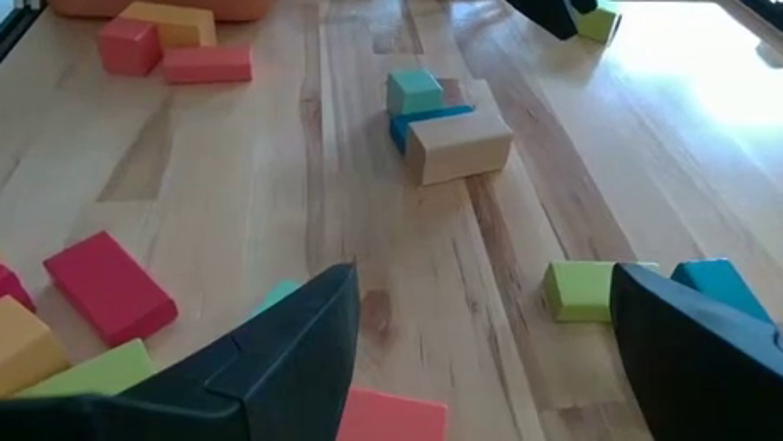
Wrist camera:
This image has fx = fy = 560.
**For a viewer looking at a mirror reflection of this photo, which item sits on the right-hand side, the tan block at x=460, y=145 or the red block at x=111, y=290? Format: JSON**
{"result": "the red block"}

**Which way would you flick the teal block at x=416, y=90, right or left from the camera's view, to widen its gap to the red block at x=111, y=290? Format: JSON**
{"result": "right"}

